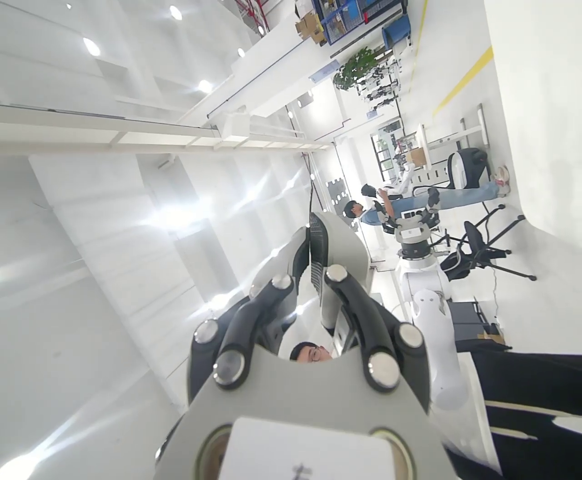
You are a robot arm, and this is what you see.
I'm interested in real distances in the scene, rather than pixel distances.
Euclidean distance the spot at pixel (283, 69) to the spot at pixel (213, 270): 495 cm.
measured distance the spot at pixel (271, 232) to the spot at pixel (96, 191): 341 cm.
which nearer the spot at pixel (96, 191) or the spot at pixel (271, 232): The spot at pixel (96, 191).
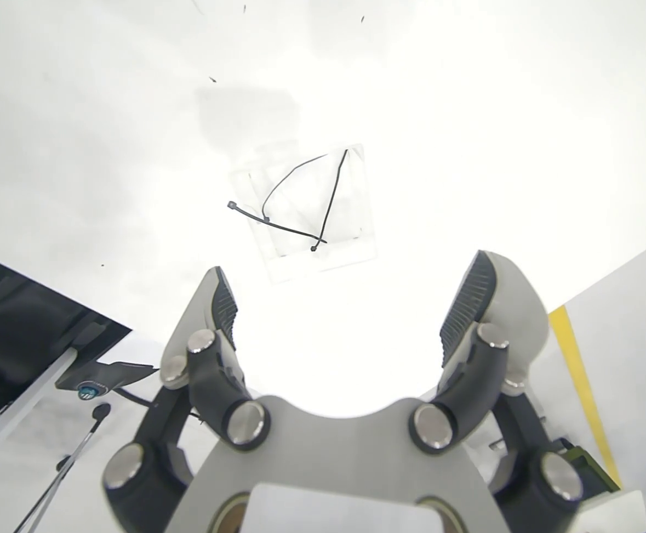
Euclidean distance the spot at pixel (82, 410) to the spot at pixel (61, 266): 153 cm.
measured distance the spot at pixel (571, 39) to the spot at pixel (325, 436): 31 cm.
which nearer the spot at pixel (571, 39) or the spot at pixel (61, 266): The spot at pixel (571, 39).
